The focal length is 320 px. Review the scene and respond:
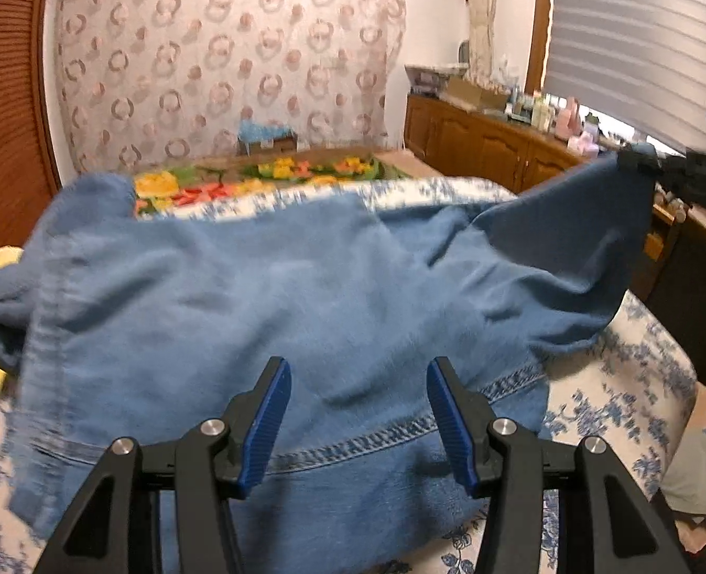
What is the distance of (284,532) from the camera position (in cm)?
10.6

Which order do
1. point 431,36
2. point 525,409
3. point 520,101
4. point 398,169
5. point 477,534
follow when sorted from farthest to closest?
point 431,36 → point 520,101 → point 398,169 → point 525,409 → point 477,534

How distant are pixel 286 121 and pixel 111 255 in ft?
6.497

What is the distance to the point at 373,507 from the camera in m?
0.119

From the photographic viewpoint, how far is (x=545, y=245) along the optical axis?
0.835ft

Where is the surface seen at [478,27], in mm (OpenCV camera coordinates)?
(805, -1686, 1465)

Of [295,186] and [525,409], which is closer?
[525,409]

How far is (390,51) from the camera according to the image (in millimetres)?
1732

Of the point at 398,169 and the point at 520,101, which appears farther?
the point at 520,101

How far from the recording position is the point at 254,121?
1.773 meters

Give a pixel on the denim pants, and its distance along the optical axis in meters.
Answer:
[269, 299], 0.210 meters

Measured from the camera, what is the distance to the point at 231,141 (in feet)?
5.874

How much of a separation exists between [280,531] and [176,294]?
6.18 inches

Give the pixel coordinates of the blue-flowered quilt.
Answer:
(641, 384)

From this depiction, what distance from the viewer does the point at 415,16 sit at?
5.280 feet

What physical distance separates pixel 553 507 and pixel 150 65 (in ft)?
7.335

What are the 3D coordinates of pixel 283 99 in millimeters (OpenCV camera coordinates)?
(-447, -1176, 1754)

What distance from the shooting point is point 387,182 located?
451 mm

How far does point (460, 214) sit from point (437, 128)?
5.874 ft
